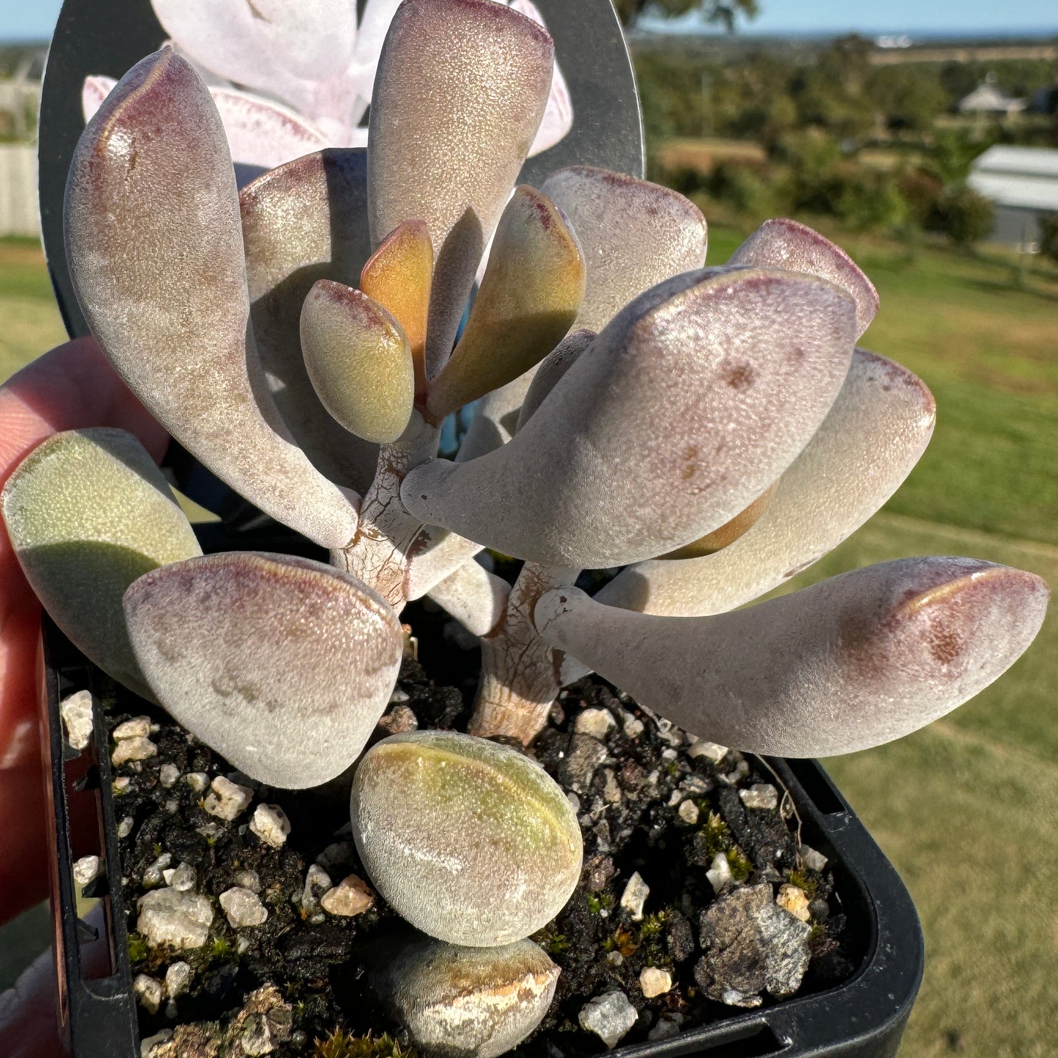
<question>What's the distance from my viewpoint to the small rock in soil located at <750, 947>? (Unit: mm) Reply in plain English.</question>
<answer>Roughly 138 millimeters.</answer>
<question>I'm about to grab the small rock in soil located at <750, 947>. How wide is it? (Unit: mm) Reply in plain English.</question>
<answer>Roughly 10 millimeters.</answer>
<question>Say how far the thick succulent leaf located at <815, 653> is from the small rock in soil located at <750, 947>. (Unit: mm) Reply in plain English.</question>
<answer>About 40 millimeters apart.</answer>
